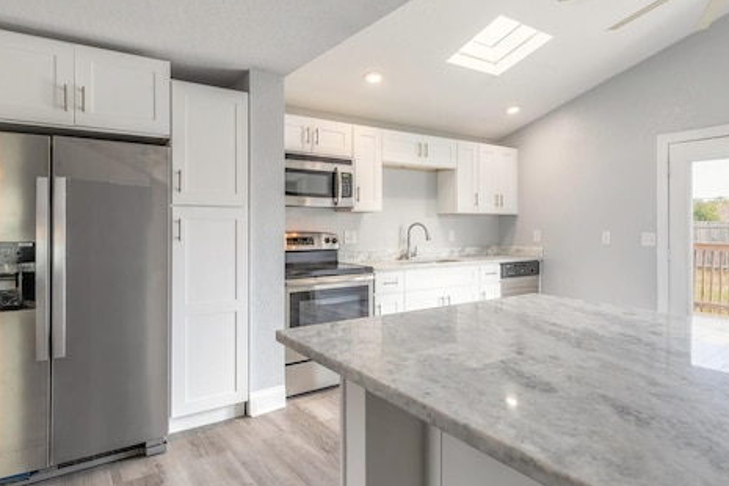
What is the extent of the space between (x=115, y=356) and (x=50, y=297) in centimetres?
42

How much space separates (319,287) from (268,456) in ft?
3.75

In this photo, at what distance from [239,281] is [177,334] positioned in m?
0.45

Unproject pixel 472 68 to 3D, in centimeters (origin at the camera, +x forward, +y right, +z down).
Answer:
(358, 90, -144)

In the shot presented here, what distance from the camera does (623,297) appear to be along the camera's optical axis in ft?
13.0

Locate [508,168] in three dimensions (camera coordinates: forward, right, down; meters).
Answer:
(4.81, 1.60, -0.82)

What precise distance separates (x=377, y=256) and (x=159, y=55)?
2.40m

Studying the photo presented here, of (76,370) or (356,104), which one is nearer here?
(76,370)

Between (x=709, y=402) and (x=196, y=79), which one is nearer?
(x=709, y=402)

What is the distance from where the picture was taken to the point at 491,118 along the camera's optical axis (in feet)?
14.8

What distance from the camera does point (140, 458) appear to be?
8.64 feet

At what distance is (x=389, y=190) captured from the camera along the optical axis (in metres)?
4.38

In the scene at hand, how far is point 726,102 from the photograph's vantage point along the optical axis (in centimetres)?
322

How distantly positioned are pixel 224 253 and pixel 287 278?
0.52m

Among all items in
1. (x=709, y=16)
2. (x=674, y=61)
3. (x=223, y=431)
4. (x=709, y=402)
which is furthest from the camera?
(x=674, y=61)

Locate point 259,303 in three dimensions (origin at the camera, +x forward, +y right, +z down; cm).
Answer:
(306, -66, 38)

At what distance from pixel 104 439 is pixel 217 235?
3.88ft

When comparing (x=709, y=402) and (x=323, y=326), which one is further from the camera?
(x=323, y=326)

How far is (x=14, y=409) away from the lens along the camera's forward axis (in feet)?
7.63

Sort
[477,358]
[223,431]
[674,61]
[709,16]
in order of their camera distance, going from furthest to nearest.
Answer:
[674,61], [223,431], [709,16], [477,358]

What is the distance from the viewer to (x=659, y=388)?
0.81 meters

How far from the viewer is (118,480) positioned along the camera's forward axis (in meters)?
2.42

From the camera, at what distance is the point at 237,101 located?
295 cm
